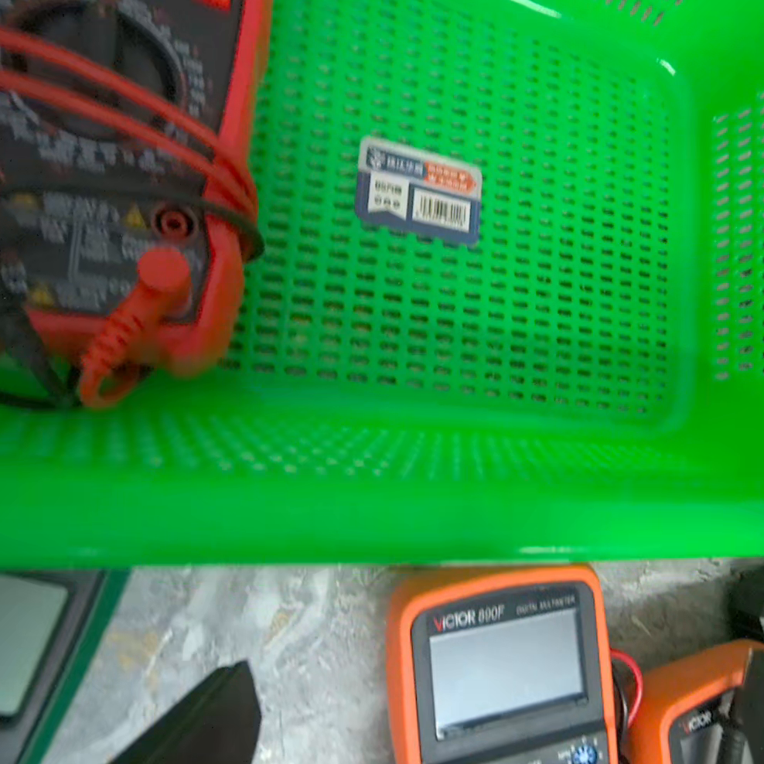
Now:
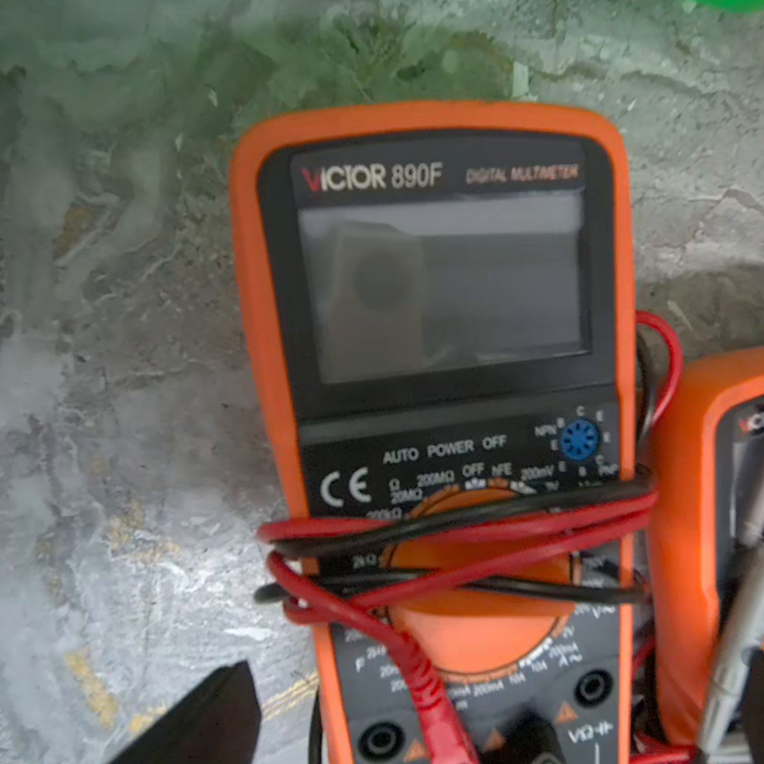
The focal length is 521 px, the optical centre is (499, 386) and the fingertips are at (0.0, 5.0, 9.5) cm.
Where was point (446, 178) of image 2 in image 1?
[506, 613]
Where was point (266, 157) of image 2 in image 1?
[416, 614]
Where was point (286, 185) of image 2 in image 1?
[424, 626]
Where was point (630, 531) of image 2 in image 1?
out of view
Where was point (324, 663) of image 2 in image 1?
out of view
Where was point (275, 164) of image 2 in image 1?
[420, 617]
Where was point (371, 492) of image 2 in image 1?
out of view
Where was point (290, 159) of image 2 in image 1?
[427, 613]
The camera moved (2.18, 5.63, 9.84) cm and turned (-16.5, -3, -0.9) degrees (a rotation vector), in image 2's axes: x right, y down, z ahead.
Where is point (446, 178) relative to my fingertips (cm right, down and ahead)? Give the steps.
Match in image 1: (506, 613)
Lens distortion: small, but non-square pixels can throw off triangulation
Depth by eye ≈ 10.1 cm
Right of the camera ≈ -1.0 cm
Down from the camera ≈ -3.8 cm
Offset = (right, down, depth) - fingertips = (-1.0, -3.8, 10.1) - (0.0, 5.0, 9.5) = (-1.0, -8.8, 0.6) cm
Would the fingertips close on that exact spot? no
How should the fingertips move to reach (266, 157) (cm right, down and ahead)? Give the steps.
Match in image 1: (416, 614)
Lens distortion: small, but non-square pixels can throw off triangulation
Depth by eye ≈ 9.3 cm
Right of the camera ≈ -4.2 cm
Down from the camera ≈ -3.9 cm
Offset = (right, down, depth) - fingertips = (-4.2, -3.9, 9.3) - (0.0, 5.0, 9.5) = (-4.2, -8.9, -0.2) cm
Would the fingertips close on that exact spot? no
